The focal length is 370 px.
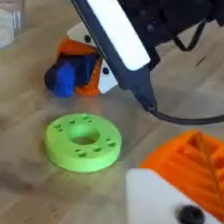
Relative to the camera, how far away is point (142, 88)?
0.35m

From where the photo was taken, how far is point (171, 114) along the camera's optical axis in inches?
20.02

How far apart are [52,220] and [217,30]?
0.58 m

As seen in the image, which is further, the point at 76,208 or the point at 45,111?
the point at 45,111

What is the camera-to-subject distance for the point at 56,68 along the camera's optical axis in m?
0.49

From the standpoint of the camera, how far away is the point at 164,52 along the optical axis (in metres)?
0.67

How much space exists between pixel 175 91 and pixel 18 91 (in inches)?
9.09

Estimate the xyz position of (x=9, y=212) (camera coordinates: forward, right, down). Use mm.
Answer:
(345, -97, 95)

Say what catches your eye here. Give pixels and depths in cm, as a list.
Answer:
- screwdriver (61,78): 48.6 cm

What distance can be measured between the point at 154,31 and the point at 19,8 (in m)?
0.32

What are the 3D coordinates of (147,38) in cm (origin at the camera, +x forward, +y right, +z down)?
(44.0, 4.2, -8.6)

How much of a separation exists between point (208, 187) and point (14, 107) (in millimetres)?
392

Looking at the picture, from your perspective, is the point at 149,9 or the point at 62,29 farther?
the point at 62,29

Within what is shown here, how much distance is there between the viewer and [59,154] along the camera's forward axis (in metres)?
0.39

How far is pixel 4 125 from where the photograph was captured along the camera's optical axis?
453mm

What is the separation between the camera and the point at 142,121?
1.603 ft

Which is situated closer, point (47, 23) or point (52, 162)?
point (52, 162)

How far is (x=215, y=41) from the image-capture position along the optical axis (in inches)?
28.78
